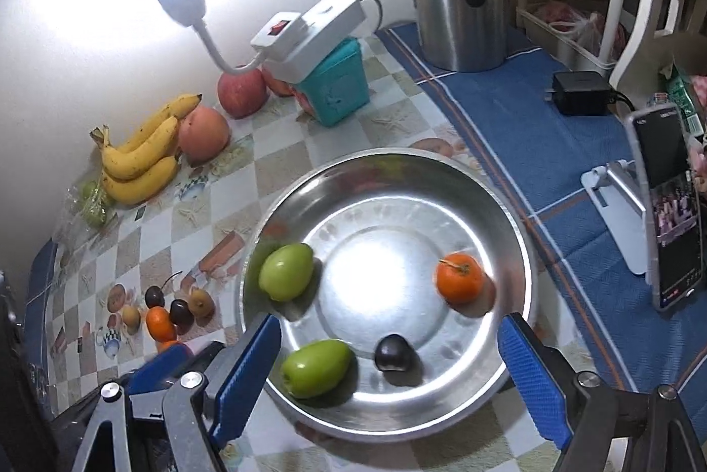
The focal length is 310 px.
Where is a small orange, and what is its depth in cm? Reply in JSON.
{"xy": [460, 276], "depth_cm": 21.2}
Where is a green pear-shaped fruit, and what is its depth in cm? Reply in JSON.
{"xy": [316, 367], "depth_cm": 19.6}
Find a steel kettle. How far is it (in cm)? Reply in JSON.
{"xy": [452, 20], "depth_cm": 30.8}
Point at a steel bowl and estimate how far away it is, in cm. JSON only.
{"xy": [378, 216], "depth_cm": 28.1}
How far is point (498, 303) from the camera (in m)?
0.22
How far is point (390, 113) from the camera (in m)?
0.34
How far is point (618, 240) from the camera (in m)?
0.23
